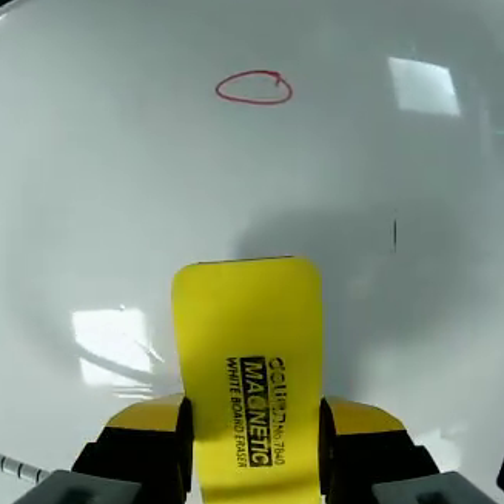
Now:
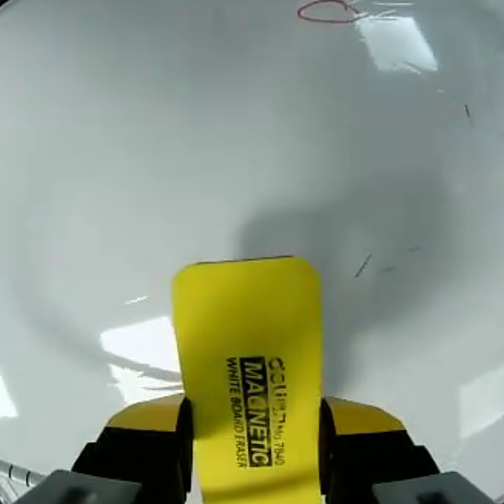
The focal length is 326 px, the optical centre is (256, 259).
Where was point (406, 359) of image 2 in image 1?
hidden
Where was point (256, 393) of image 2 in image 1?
moved
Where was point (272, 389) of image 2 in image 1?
moved
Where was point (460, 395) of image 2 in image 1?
out of view
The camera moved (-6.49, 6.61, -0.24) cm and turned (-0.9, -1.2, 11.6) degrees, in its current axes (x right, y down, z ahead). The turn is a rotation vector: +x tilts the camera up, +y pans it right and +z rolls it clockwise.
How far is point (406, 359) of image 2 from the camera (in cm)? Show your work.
Same point in image 1: hidden, so can't triangulate
Depth by eye ≈ 17.0 cm
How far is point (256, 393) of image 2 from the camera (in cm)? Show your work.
Same point in image 1: it moved, so can't triangulate
Depth by eye ≈ 9.5 cm
